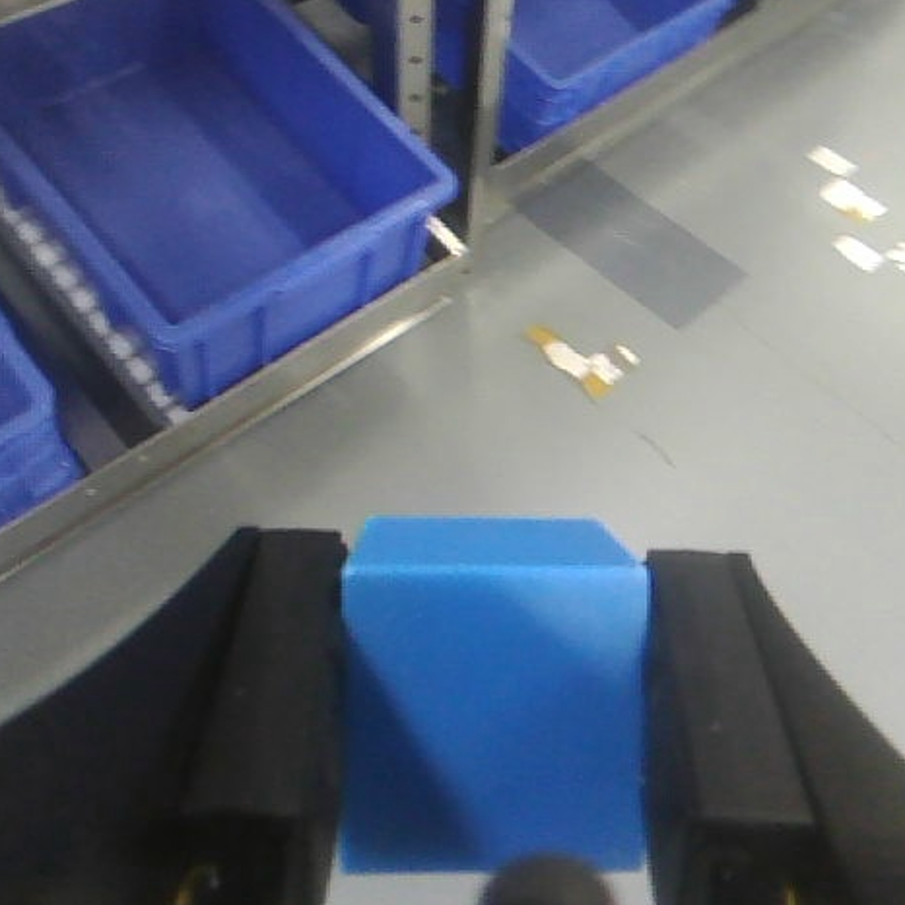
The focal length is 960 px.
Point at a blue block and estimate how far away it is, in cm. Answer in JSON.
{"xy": [494, 709], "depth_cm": 11.8}
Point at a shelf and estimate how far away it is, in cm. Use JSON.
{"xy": [267, 393], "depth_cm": 107.8}
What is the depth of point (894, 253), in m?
1.52
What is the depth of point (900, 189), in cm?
161.0
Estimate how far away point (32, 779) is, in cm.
7.2
